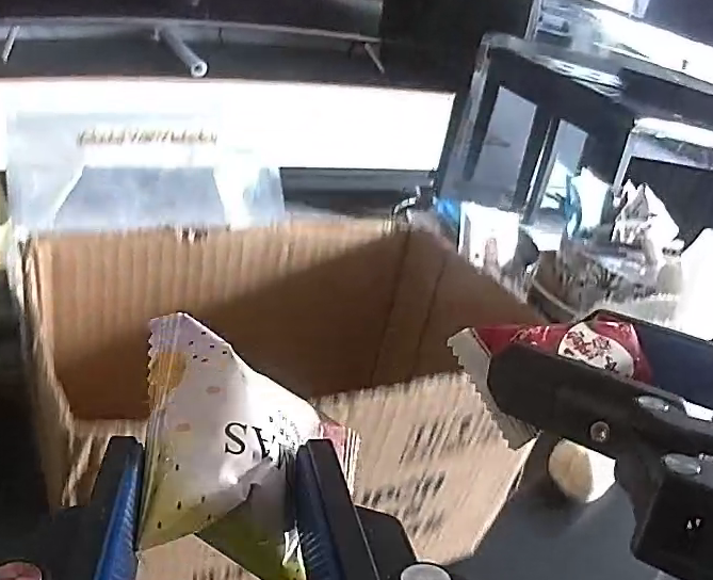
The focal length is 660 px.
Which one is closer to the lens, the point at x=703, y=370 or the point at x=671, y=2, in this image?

the point at x=703, y=370

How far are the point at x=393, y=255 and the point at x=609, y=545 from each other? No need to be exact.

0.25 m

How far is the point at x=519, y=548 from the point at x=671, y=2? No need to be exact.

2.24 m

